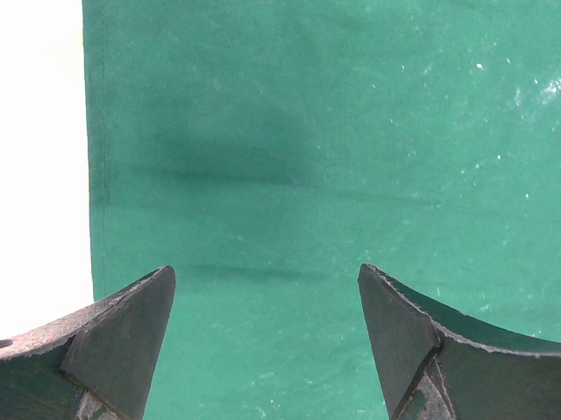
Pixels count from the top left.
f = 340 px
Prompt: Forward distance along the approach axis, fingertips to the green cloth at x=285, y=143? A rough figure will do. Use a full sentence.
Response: The green cloth at x=285, y=143 lies ahead of the gripper tips, along the gripper axis, by 7 centimetres.

